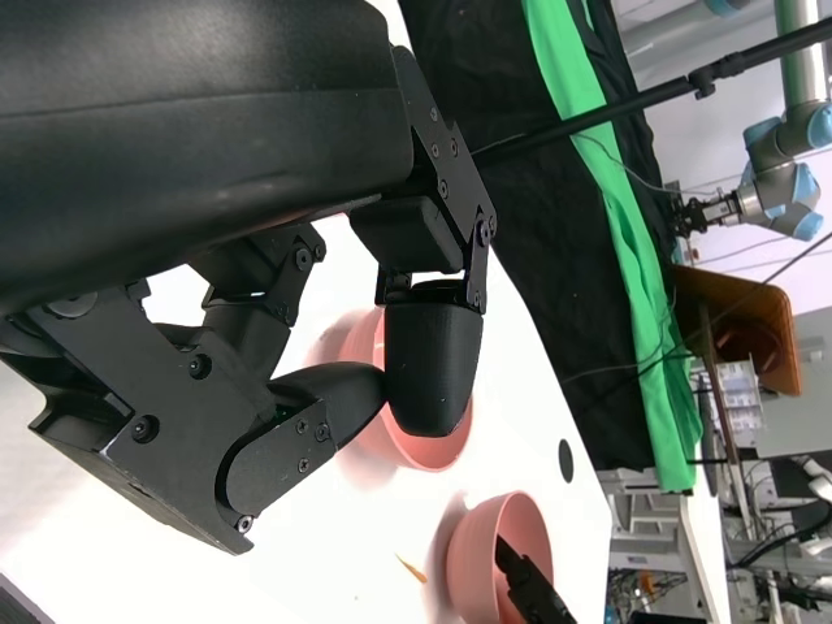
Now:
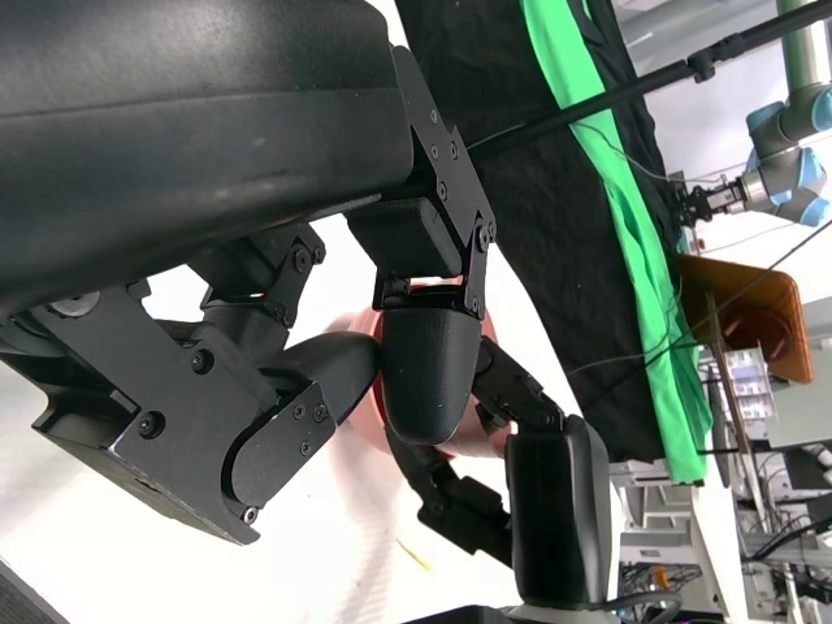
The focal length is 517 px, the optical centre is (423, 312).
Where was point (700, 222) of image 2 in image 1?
[694, 233]
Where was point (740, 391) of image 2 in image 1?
[730, 403]
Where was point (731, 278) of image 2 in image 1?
[724, 291]
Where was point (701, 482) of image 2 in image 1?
[690, 492]
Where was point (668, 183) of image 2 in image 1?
[665, 194]
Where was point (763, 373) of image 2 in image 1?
[754, 386]
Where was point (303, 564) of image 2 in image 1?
[300, 577]
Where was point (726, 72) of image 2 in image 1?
[725, 87]
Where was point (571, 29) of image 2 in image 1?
[573, 39]
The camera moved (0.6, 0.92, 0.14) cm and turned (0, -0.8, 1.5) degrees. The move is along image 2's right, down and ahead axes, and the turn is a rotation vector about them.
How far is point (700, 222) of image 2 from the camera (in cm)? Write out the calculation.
Match in image 1: (694, 233)
Lens distortion: small
Without the rotation = (694, 233) rotated by (0, 0.8, -1.5) degrees = (701, 225)
Parallax in y = 225 − 222 = 3 px, too small to triangulate
Estimated depth ≈ 167.8 cm
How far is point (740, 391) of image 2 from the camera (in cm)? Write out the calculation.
Match in image 1: (730, 403)
Lens distortion: small
Without the rotation = (730, 403) rotated by (0, 0.8, -1.5) degrees = (742, 396)
Parallax in y = 396 − 391 = 5 px, too small to triangulate
Estimated depth ≈ 101.1 cm
